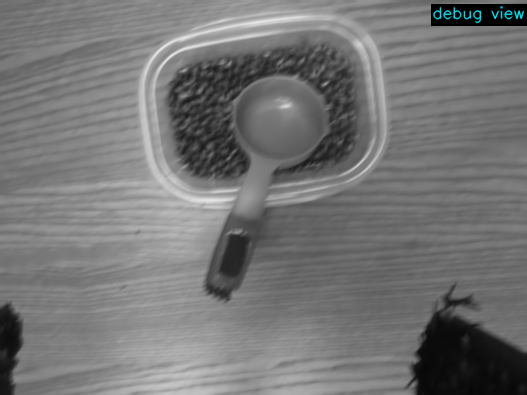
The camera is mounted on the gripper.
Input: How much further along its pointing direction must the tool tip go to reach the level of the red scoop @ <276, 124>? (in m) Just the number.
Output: 0.201
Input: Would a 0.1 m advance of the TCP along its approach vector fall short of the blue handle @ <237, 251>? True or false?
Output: True
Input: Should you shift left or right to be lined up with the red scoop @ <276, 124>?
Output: right
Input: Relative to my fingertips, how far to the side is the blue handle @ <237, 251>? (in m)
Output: right: 0.007
